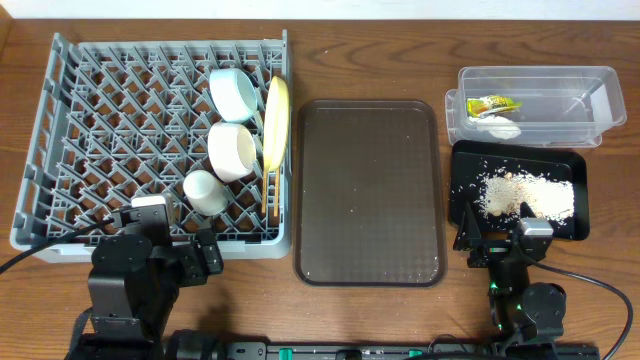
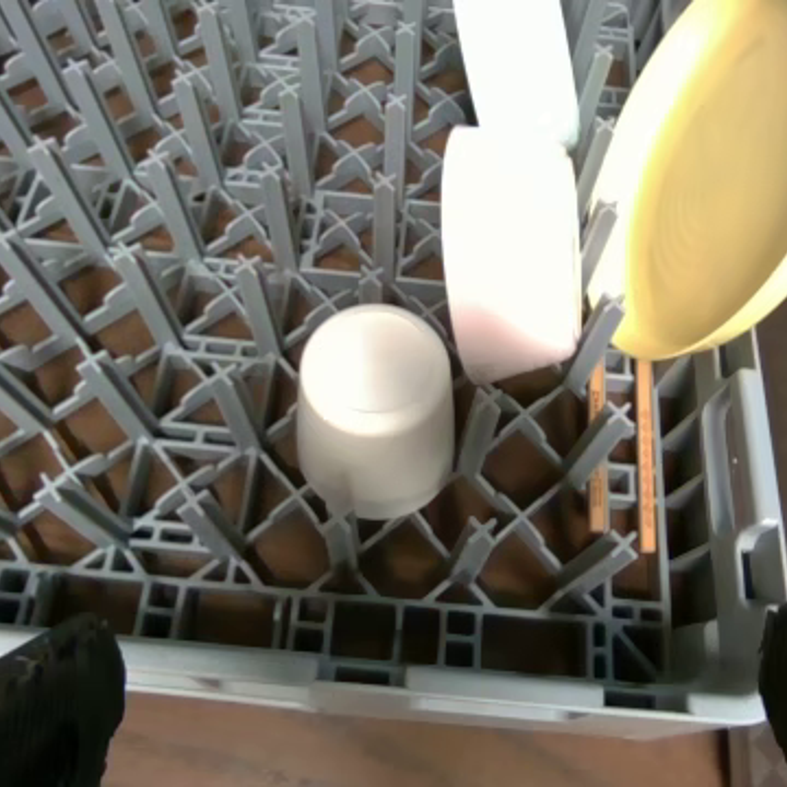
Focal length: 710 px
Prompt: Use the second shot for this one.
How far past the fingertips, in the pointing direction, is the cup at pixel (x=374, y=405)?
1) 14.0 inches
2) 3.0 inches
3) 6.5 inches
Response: 3

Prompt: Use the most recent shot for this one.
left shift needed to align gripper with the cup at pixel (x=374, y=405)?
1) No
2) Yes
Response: 2

